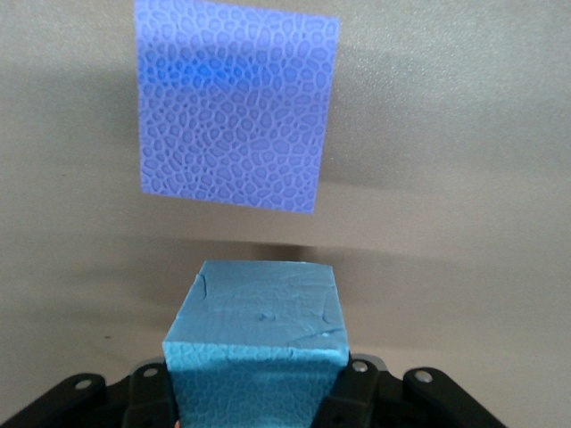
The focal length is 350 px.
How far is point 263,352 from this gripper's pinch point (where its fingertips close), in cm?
5.9

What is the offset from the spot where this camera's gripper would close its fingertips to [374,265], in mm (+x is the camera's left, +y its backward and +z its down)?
(-59, -30, -32)

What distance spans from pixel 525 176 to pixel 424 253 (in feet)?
0.20

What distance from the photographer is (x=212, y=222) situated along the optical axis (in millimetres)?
188

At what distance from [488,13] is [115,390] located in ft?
0.67

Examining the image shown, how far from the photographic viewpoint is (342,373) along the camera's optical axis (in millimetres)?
114

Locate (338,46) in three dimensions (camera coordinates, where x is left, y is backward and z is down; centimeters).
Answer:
(-2.3, -15.3, -7.5)

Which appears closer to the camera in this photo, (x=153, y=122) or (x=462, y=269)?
(x=153, y=122)

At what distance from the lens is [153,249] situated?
196 millimetres

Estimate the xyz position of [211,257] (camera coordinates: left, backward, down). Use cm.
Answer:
(4.4, -19.7, 2.4)

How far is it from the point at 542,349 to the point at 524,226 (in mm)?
88

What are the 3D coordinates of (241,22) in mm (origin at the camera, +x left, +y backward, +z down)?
(15, -111, -62)

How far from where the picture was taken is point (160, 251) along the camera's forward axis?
0.20 meters

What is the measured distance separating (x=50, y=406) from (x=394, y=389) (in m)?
0.10

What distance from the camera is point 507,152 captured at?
167mm

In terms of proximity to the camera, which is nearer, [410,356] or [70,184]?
[70,184]

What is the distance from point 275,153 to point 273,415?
0.297 feet

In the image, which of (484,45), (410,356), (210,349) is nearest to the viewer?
(210,349)

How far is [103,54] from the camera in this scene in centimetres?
15.9

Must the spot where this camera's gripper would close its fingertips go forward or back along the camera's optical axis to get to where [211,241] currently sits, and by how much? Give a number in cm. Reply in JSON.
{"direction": "forward", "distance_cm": 2.9}

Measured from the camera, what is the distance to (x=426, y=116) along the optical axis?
16.3 centimetres

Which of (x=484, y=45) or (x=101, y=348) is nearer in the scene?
(x=484, y=45)

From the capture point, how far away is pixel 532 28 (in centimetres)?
14.7

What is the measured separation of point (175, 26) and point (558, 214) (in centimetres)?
19.9

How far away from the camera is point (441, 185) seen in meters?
0.17

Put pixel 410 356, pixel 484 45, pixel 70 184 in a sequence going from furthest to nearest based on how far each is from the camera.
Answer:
pixel 410 356
pixel 70 184
pixel 484 45

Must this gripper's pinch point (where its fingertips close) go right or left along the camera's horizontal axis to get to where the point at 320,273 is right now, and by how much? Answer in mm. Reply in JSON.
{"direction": "right", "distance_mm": 25}
